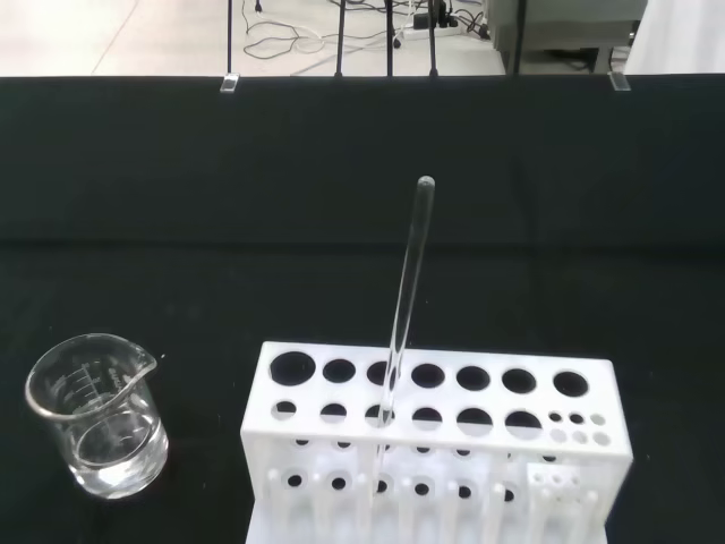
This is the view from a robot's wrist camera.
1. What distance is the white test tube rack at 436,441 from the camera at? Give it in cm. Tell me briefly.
40.3 cm from the camera.
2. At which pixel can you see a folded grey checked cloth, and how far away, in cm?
This image doesn't seem to have a folded grey checked cloth in it.
